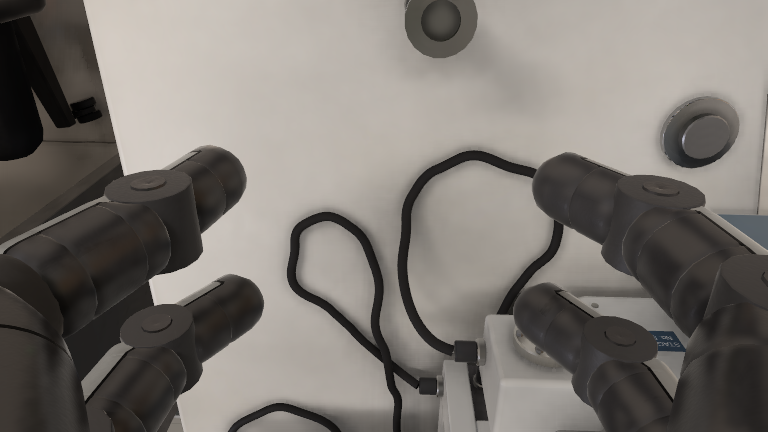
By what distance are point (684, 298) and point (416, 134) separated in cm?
33.8

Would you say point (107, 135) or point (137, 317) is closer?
point (137, 317)

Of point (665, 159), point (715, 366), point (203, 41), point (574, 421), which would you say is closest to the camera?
point (715, 366)

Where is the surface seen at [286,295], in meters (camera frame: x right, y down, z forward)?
(-0.090, 0.073, 0.486)

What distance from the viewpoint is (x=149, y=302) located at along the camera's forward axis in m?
1.047

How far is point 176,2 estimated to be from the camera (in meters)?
0.373

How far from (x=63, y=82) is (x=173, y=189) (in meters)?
1.282

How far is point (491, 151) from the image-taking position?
41.5cm

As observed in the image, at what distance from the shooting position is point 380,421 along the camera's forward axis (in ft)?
1.824

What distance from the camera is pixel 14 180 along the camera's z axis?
127.3 cm

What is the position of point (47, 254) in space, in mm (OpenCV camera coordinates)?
(-51, 6, 80)

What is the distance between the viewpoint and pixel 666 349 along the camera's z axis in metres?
0.368

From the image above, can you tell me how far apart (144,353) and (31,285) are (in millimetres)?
42

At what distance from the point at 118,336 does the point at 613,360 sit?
98.7 centimetres

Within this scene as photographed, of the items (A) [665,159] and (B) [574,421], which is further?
(A) [665,159]

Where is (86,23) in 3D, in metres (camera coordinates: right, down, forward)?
(-0.622, -0.402, 1.100)

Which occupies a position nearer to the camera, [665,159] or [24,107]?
[665,159]

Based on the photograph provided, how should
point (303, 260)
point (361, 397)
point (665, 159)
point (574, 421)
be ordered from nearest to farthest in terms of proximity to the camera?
point (574, 421)
point (665, 159)
point (303, 260)
point (361, 397)

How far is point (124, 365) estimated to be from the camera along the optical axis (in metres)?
0.110

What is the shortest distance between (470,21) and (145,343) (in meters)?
0.239

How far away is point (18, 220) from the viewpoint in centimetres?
132.4

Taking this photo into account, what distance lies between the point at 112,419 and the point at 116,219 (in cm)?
3.9

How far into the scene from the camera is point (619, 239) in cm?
10.5
